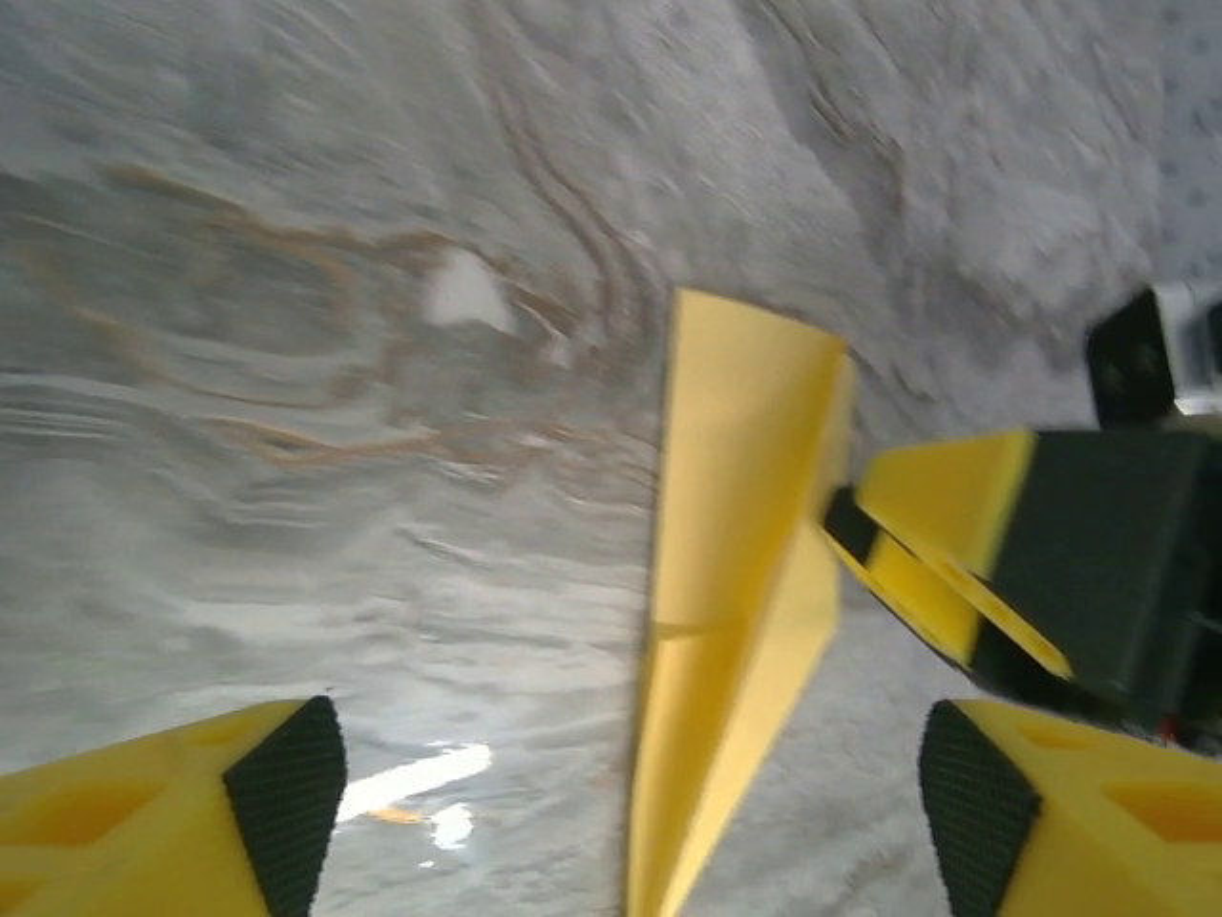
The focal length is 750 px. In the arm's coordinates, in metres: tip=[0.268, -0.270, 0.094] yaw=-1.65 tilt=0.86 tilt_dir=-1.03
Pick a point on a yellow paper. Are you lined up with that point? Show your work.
Yellow paper: at (760, 383)
Going straight down, the gripper lands at: (360, 636)
Error right in the picture: about 0.129 m
Error up in the picture: about 0.060 m
Picture right, in the arm's axes = (cos(yaw), sin(yaw)) = (cos(-1.65), sin(-1.65)) = (-0.079, -0.997)
Picture up, in the arm's axes = (-sin(yaw), cos(yaw)) = (0.997, -0.079)
Move = error right * picture right + error up * picture up = 0.129 * (-0.079, -0.997) + 0.060 * (0.997, -0.079) = (0.050, -0.133) m
Target = tip + move = (0.268, -0.270) + (0.050, -0.133) = (0.318, -0.403) m
Length of the move = sqrt(0.050^2 + (-0.133)^2) = 0.142 m
Lined up (within 0.02 m)? 0.142 >= 0.02, so no
